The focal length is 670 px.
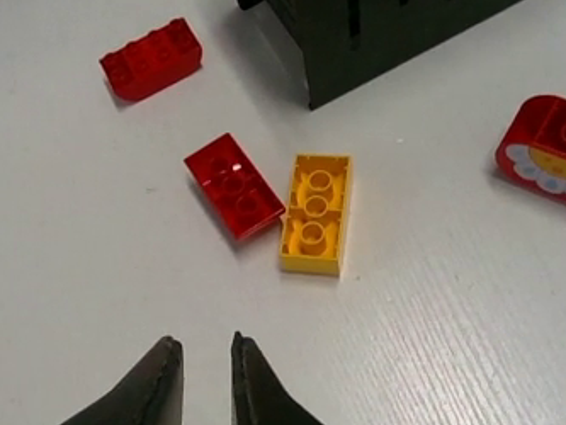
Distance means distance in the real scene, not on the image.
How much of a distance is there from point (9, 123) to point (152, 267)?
162 mm

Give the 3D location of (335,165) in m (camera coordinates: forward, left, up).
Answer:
(0.381, -0.029, 0.025)

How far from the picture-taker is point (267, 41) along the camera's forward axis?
45.4cm

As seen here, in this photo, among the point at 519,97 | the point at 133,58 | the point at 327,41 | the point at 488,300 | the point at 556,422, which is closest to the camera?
the point at 556,422

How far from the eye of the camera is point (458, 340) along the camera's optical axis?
343 millimetres

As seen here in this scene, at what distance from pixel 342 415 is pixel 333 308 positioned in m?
0.058

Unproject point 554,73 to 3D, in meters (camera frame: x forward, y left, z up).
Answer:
(0.411, -0.159, 0.080)

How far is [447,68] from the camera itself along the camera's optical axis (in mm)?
424

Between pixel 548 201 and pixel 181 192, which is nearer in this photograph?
pixel 548 201

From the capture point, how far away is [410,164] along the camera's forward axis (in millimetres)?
396

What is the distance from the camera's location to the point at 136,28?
0.478 m

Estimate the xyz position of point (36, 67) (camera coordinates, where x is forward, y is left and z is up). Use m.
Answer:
(0.475, 0.176, 0.103)

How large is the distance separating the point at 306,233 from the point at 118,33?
0.723 feet

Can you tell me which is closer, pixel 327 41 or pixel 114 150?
pixel 327 41

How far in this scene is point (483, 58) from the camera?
42.3 centimetres

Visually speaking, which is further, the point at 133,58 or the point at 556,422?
the point at 133,58

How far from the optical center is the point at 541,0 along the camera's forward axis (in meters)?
0.438

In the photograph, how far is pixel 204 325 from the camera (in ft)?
1.196

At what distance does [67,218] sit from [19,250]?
0.117 feet

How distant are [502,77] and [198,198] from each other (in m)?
0.195

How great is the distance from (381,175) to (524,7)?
147 mm

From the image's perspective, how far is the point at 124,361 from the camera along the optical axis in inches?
14.19

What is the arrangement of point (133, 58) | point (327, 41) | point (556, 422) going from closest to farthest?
1. point (556, 422)
2. point (327, 41)
3. point (133, 58)
